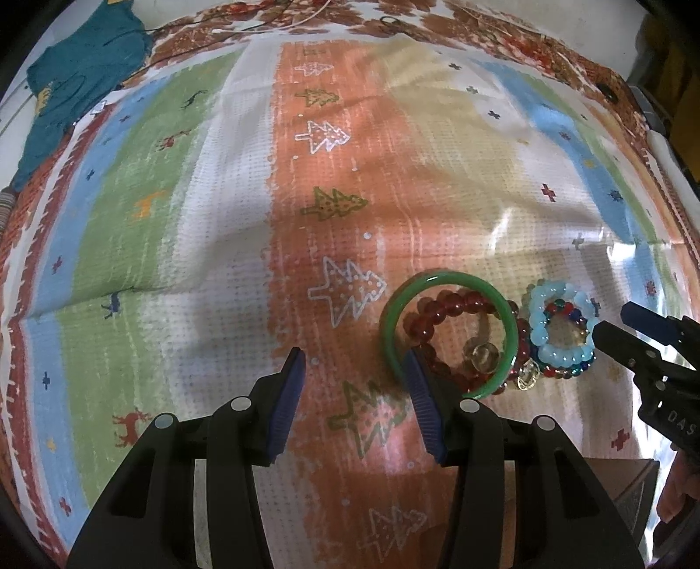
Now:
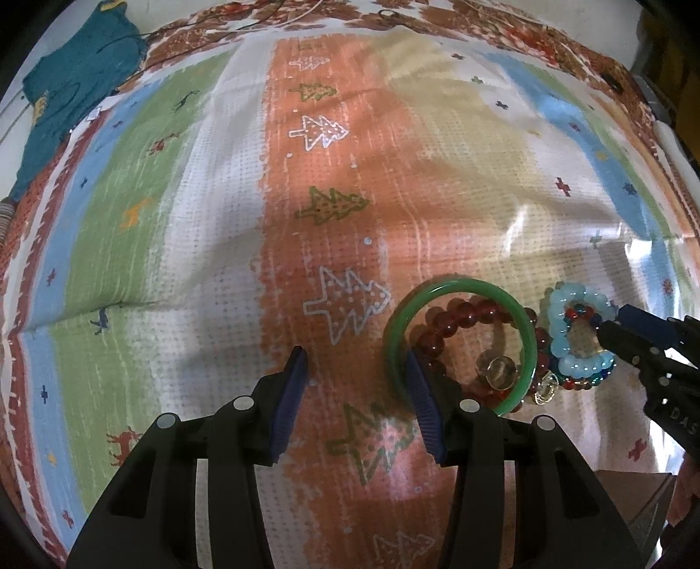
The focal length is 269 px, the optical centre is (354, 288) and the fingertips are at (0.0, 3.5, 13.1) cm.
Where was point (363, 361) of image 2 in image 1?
[361, 342]
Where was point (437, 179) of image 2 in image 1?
[430, 183]
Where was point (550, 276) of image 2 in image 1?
[532, 273]
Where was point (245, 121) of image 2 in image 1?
[253, 122]
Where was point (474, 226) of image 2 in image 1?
[462, 225]
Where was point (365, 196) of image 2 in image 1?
[364, 197]
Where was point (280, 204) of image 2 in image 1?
[287, 201]
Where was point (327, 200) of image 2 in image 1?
[330, 199]
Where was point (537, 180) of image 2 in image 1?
[523, 186]
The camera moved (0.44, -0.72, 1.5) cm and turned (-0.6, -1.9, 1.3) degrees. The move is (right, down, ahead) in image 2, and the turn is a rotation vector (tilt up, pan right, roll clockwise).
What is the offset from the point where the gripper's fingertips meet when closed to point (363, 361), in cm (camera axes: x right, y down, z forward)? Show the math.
Same point in image 1: (361, 342)
Lens distortion: small
Without the rotation = (361, 342) rotated by (0.6, 1.9, -1.3) degrees = (371, 339)
Shift in y = 339 - 361 = -22 px
Pixels from centre = 339 - 288 = 51 px
Depth = (focal length * move down - pixels from centre * move ahead) / shift = (269 * (-0.72) - 51 * 1.5) / (-22) = (-193.68 - 76.5) / (-22) = -270.18 / (-22) = 12.3 cm
Right of the camera = (x - centre x) * depth / focal length = (363 - 354) * 12.3 / 269 = 0.4 cm
Down from the camera = (y - centre y) * depth / focal length = (361 - 288) * 12.3 / 269 = 3.3 cm
From the fingertips = (right, down, depth) - fingertips = (0.4, 3.3, 12.3) - (0.0, 3.5, 13.1) = (0.4, -0.2, -0.8) cm
Between the fingers? yes
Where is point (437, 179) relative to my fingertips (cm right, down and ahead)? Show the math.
Same point in image 1: (430, 183)
Lens distortion: small
Without the rotation = (430, 183) rotated by (0.6, 1.9, -1.3) degrees = (438, 177)
Shift in y = 177 - 179 = -2 px, too small to triangulate
Estimated depth ~ 15.6 cm
Right of the camera ~ 5.3 cm
Down from the camera ~ -6.9 cm
From the fingertips = (right, down, depth) - fingertips = (5.3, -6.9, 15.6) - (0.0, 3.5, 13.1) = (5.3, -10.4, 2.5) cm
Between the fingers? no
